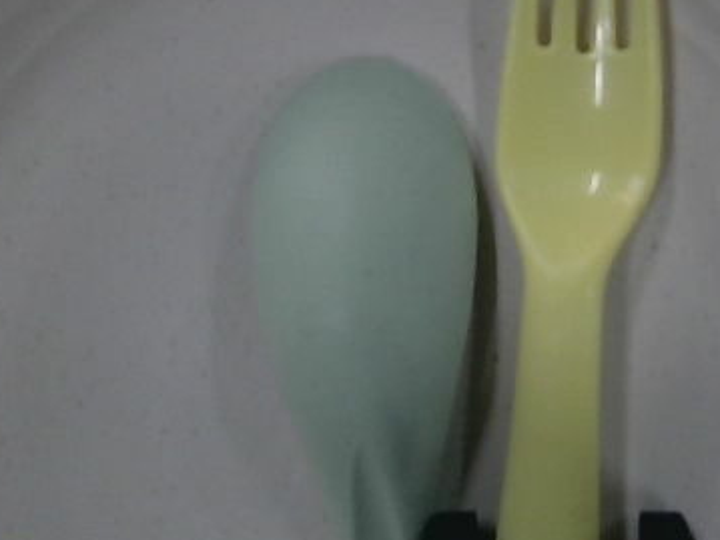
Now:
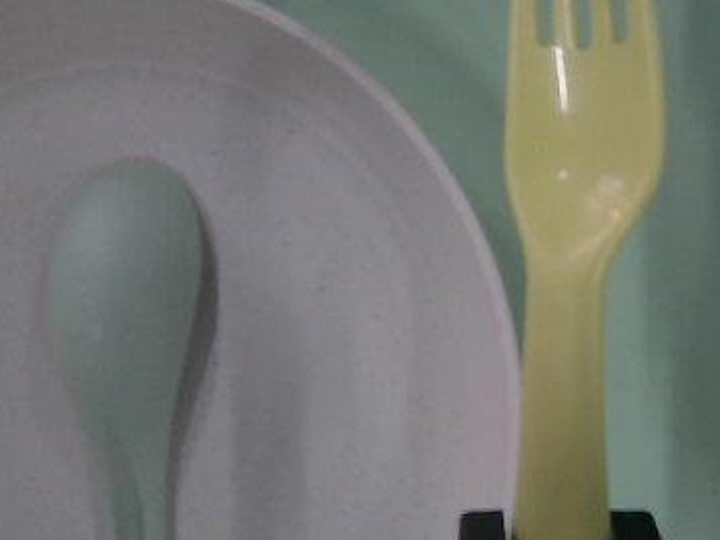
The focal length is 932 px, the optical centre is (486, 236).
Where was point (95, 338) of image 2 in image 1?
[329, 330]
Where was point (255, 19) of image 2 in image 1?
out of view
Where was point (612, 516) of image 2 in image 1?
on the gripper
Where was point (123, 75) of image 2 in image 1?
out of view
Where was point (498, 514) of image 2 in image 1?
on the gripper
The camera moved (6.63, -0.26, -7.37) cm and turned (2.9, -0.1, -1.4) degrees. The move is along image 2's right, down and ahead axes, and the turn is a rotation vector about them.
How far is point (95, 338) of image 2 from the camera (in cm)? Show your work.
Match in image 1: (329, 330)
Lens distortion: small
Without the rotation = (329, 330) rotated by (-2.9, 0.1, 1.4) degrees = (327, 374)
Disparity in x = 327 - 95 = 232 px
Pixels from centre = 327 - 486 = -159 px
Depth = (focal length * move right - pixels from centre * move ahead) / disparity = (932 * 6.63 - (-159) * (-7.37)) / 232 = (6179.16 - 1171.83) / 232 = 5007.33 / 232 = 21.6 cm
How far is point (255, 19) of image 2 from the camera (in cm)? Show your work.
Match in image 1: out of view, so can't triangulate
Depth by eye ≈ 19.8 cm
